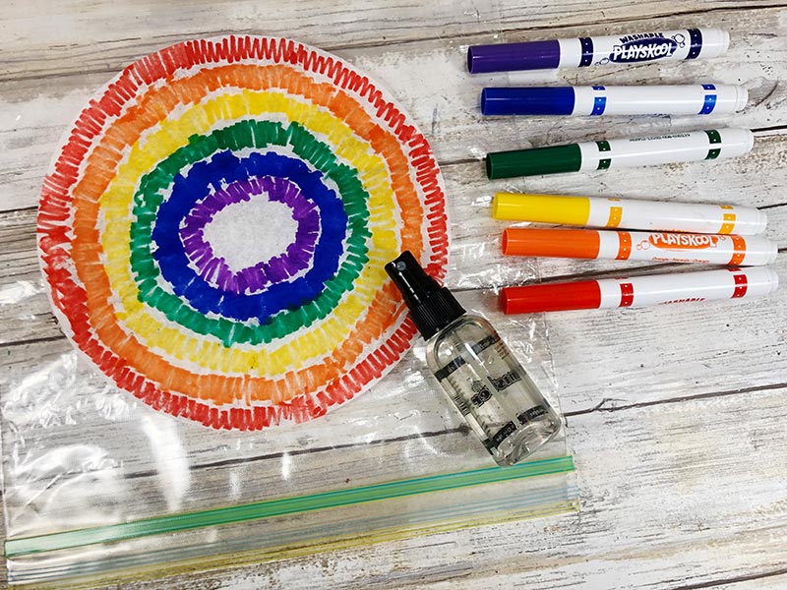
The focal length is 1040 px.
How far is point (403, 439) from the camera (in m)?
0.521
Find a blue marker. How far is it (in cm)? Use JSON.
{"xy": [615, 99], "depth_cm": 53.6}
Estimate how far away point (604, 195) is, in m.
0.543
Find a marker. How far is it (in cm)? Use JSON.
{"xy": [641, 290], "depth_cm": 52.9}
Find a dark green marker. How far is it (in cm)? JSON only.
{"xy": [620, 153], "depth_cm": 53.3}
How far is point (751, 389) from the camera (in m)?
0.545
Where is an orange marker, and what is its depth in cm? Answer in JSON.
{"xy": [638, 245], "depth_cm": 53.0}
